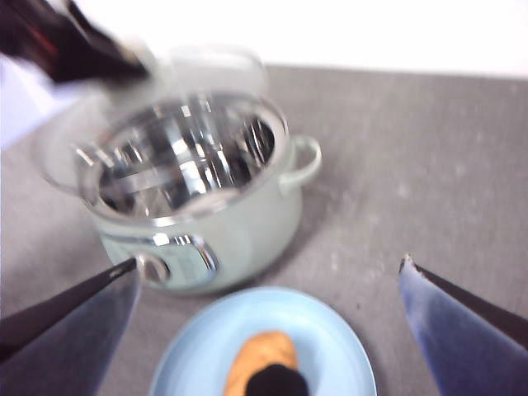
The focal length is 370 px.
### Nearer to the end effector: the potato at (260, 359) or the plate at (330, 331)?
potato

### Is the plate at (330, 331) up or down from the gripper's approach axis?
Down

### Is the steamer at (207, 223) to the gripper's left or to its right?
left

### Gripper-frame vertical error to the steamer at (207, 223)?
Down 7.5 centimetres

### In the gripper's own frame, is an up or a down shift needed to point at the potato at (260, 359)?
Down

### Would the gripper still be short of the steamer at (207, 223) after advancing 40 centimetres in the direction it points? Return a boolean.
False

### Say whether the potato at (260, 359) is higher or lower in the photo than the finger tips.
Lower

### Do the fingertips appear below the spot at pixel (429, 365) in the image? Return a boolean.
False

